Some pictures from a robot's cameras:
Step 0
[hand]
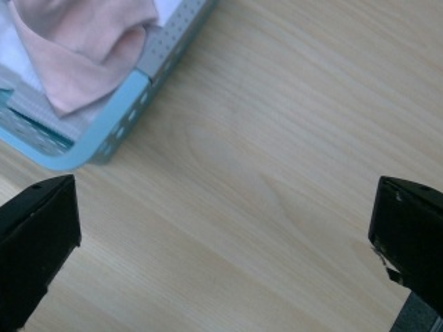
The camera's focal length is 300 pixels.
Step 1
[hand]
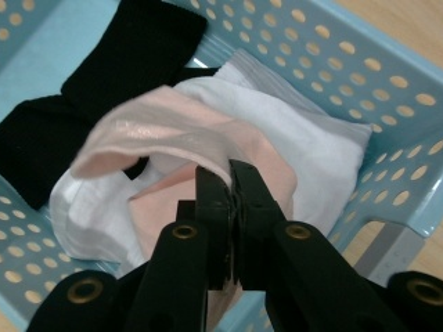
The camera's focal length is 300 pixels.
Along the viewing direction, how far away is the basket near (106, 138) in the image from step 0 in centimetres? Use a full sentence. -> The range from the camera to the basket near (106, 138) in the image from step 0 is 14.8 cm.
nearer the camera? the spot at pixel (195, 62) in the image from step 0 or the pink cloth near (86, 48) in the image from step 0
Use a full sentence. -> From the camera's viewpoint, the closer of the spot at pixel (195, 62) in the image from step 0 and the pink cloth near (86, 48) in the image from step 0 is the pink cloth near (86, 48) in the image from step 0.
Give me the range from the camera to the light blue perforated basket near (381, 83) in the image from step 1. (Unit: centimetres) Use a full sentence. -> The light blue perforated basket near (381, 83) in the image from step 1 lies at roughly 16.4 cm from the camera.
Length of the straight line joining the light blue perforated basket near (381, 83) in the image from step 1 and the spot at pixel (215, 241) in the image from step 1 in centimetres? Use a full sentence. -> The real-world distance between the light blue perforated basket near (381, 83) in the image from step 1 and the spot at pixel (215, 241) in the image from step 1 is approximately 13.4 cm.
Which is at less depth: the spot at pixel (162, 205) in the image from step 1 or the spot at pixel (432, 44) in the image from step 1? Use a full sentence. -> Of the spot at pixel (162, 205) in the image from step 1 and the spot at pixel (432, 44) in the image from step 1, the shallower in depth is the spot at pixel (162, 205) in the image from step 1.
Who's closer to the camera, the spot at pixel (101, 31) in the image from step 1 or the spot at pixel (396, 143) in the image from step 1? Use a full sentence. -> Between the spot at pixel (396, 143) in the image from step 1 and the spot at pixel (101, 31) in the image from step 1, the nearer to the camera turns out to be the spot at pixel (396, 143) in the image from step 1.
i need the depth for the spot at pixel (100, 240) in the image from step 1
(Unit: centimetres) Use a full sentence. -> In camera coordinates, the spot at pixel (100, 240) in the image from step 1 has a depth of 20.6 cm.
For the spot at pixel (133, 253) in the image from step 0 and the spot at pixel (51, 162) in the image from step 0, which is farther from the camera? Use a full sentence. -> In terms of distance to the camera, between the spot at pixel (133, 253) in the image from step 0 and the spot at pixel (51, 162) in the image from step 0 the larger belongs to the spot at pixel (133, 253) in the image from step 0.
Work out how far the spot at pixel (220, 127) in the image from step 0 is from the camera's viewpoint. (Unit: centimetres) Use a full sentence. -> From where the picture was taken, the spot at pixel (220, 127) in the image from step 0 is about 23.8 cm away.
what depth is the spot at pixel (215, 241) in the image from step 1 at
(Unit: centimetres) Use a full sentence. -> Relative to the camera, the spot at pixel (215, 241) in the image from step 1 sits at a depth of 8.1 cm.
